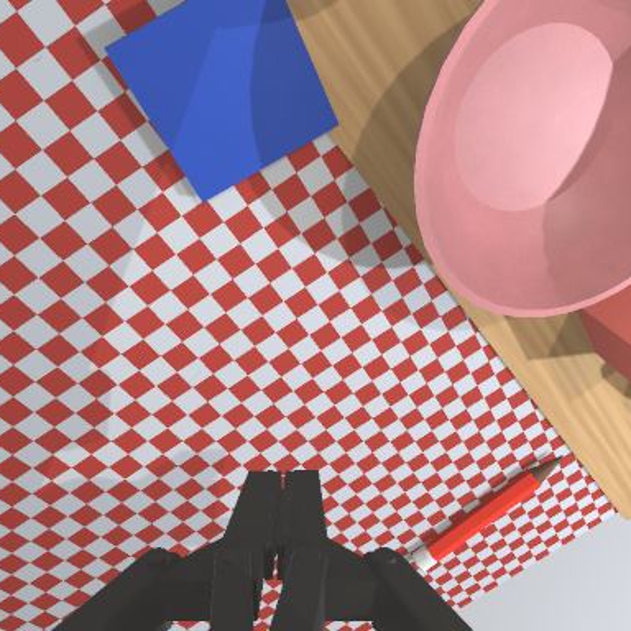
What's the camera's distance to the tile at <225, 87>, in millimetres?

~156 millimeters

Under 70 millimeters from my fingertips to the bowl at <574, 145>?

no

How much must you move, and which ways, to put your fingers on the pencil, in millimetres?

right: 95 millimeters, down: 88 millimeters, forward: 126 millimeters

